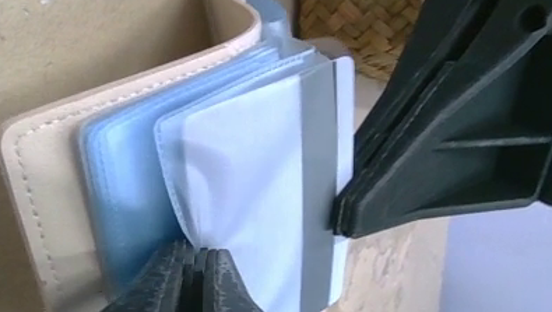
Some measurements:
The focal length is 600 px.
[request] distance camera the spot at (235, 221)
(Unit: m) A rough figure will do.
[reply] 0.15 m
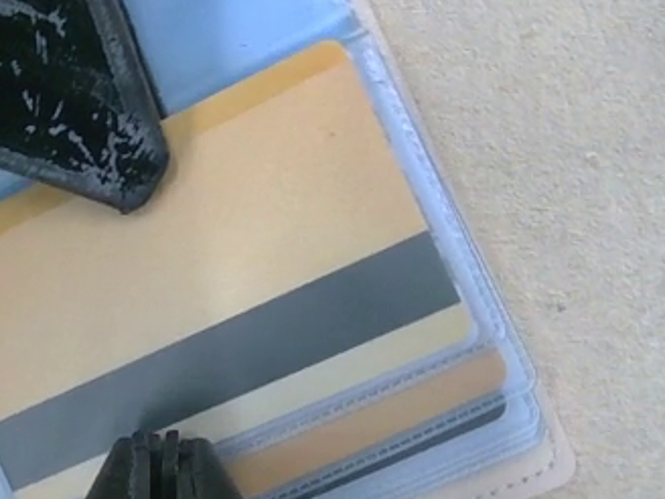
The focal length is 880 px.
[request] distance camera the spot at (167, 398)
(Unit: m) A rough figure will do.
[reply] 0.15 m
